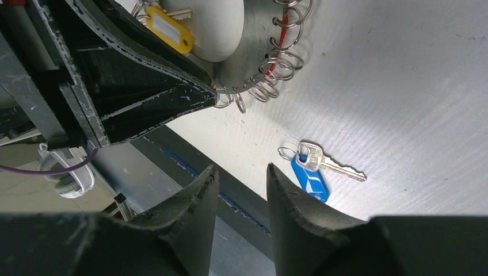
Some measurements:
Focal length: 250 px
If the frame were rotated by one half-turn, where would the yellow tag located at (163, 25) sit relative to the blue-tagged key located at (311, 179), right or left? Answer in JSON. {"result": "right"}
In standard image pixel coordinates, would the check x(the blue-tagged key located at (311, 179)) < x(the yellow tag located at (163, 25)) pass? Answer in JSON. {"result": "no"}
